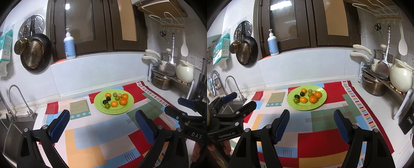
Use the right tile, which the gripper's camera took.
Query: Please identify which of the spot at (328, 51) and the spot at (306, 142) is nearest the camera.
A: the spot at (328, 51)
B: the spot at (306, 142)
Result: B: the spot at (306, 142)
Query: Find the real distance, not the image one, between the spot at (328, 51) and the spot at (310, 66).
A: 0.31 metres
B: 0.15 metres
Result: B: 0.15 metres
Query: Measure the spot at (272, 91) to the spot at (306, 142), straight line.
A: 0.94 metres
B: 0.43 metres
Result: B: 0.43 metres
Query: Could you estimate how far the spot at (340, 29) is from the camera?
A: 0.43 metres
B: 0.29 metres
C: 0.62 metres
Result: A: 0.43 metres
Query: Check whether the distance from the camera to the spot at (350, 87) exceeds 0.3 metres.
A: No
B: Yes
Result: B: Yes
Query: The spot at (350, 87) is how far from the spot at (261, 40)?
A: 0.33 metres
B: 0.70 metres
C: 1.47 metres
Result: B: 0.70 metres
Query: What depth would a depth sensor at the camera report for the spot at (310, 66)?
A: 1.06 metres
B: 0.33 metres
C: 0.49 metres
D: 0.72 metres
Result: C: 0.49 metres
